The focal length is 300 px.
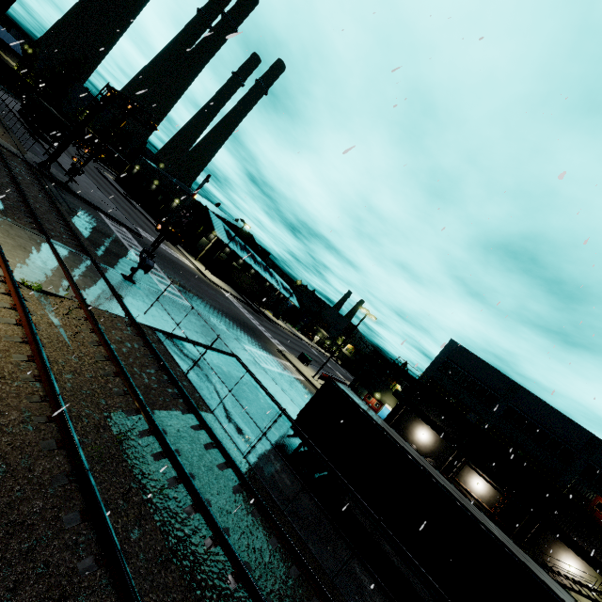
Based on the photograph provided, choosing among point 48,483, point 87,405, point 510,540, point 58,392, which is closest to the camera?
point 48,483

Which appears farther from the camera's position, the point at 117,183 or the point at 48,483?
the point at 117,183

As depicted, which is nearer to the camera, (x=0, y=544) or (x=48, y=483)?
(x=0, y=544)

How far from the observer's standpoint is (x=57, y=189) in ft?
78.4

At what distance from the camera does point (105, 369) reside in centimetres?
873

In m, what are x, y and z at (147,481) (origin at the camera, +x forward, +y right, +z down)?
(6.60, -3.37, 3.95)

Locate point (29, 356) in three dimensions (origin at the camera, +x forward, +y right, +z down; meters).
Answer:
(6.97, -6.28, 1.27)

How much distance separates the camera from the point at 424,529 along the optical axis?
10.4 metres

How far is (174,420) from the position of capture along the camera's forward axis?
898cm

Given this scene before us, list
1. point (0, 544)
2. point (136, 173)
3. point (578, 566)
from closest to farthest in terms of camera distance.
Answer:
point (0, 544) → point (578, 566) → point (136, 173)

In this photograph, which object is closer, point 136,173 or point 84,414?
point 84,414

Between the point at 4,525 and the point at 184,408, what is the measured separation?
571 centimetres

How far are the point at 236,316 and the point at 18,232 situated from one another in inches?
909

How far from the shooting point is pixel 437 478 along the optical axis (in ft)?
36.8

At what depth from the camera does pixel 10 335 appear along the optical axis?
7.23m

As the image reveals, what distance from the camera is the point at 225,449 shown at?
30.2ft

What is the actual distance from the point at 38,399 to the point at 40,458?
1.45 meters

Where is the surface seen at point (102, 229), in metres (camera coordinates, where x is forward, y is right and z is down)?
(23.20, -15.34, -5.47)

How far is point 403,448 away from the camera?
11523mm

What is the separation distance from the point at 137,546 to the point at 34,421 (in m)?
3.03

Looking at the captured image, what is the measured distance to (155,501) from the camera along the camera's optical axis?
631cm

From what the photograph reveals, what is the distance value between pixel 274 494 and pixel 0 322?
9017 mm

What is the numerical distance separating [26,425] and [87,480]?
1599 millimetres
